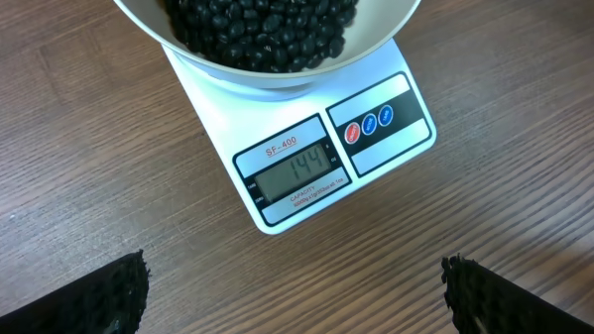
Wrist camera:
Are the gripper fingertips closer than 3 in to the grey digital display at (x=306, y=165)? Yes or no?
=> no
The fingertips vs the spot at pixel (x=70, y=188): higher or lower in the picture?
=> lower
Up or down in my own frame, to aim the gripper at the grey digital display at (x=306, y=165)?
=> down
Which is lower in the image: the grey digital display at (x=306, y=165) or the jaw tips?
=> the jaw tips
